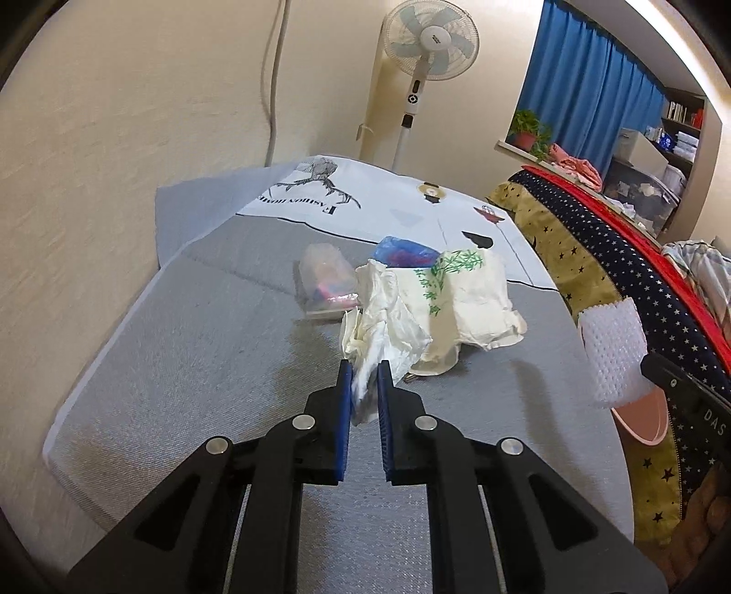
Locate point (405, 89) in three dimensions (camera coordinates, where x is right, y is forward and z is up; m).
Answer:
(0.214, 1.198, 1.123)

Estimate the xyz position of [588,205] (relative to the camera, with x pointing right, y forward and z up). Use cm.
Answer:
(63.1, 57.9, 26.2)

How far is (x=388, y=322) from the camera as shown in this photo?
14.1 cm

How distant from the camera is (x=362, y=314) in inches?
5.55

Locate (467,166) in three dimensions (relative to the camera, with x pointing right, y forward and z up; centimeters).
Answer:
(59.1, 143.7, 76.8)

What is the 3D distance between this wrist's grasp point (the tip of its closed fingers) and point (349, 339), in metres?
0.02

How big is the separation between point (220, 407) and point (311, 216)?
0.897 feet

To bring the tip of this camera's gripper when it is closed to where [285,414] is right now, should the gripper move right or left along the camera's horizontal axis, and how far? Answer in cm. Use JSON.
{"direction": "left", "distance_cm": 4.9}

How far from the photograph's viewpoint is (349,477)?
13.8 cm

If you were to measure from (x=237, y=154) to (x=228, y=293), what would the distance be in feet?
0.64

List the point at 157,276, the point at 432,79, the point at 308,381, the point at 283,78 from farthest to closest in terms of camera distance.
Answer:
the point at 432,79
the point at 283,78
the point at 157,276
the point at 308,381

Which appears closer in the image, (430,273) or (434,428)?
(434,428)

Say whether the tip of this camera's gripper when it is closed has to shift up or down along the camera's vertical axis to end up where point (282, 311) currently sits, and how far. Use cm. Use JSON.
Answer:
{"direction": "up", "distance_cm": 2.4}

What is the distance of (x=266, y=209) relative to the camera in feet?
1.15

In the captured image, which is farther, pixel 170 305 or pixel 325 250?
pixel 325 250

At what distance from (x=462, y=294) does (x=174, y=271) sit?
25.3 cm

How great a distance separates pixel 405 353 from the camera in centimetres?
14.2

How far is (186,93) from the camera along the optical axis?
0.519 ft

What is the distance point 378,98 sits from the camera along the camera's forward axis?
1251mm

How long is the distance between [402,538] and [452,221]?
1.523 ft

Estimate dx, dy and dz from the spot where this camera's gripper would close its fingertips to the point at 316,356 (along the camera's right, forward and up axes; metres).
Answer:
(-0.035, 0.068, -0.007)

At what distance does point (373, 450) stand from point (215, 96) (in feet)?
1.11

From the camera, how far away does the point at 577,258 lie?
565 mm

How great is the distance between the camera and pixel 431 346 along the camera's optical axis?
20.5 centimetres

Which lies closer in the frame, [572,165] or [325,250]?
[325,250]

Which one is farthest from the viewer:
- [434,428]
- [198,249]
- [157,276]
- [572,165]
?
[572,165]

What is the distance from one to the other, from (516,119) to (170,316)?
1976mm
